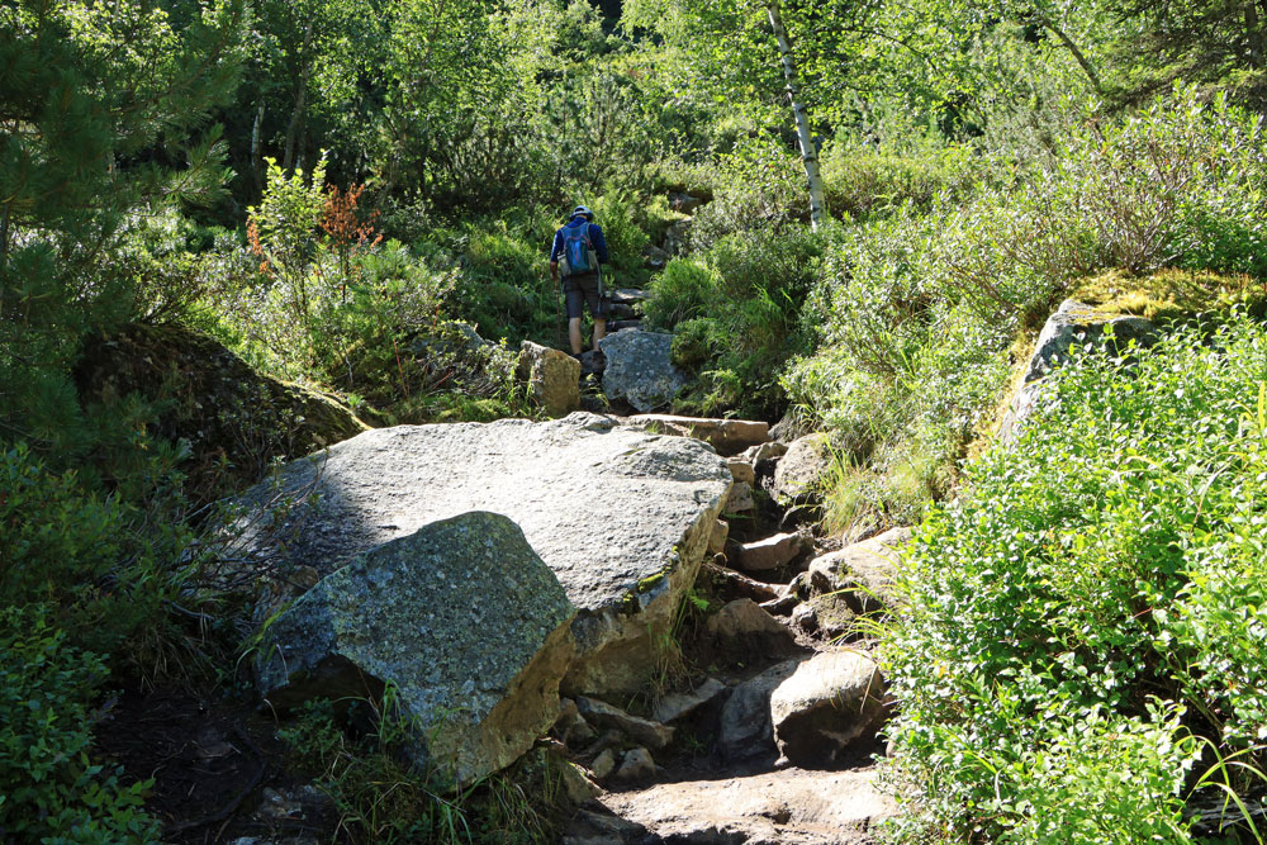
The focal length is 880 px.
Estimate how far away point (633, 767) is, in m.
4.371
